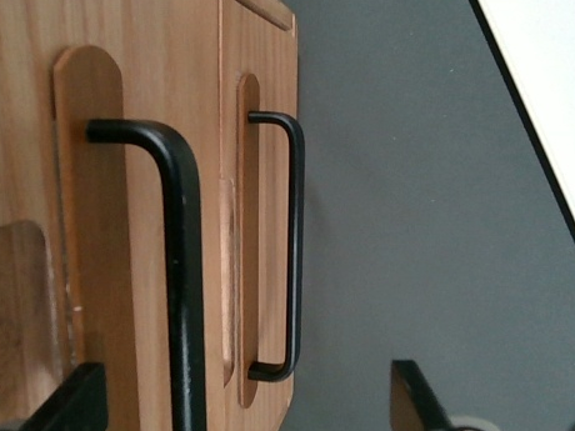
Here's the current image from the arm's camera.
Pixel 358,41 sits 38.1 cm from the camera.
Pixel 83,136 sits 13.4 cm from the camera.
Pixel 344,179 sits 40.7 cm from the camera.
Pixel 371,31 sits 37.7 cm from the camera.
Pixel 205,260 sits 23.6 cm from the camera.
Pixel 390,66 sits 37.8 cm from the camera.
